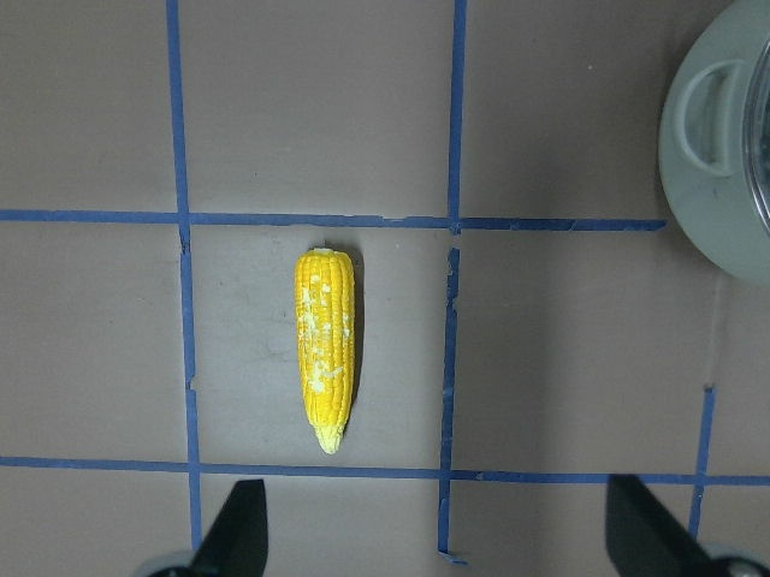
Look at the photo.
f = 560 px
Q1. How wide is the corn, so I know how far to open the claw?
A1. approximately 4.8 centimeters

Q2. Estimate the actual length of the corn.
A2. approximately 18.4 centimeters

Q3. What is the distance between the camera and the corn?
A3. approximately 46.8 centimeters

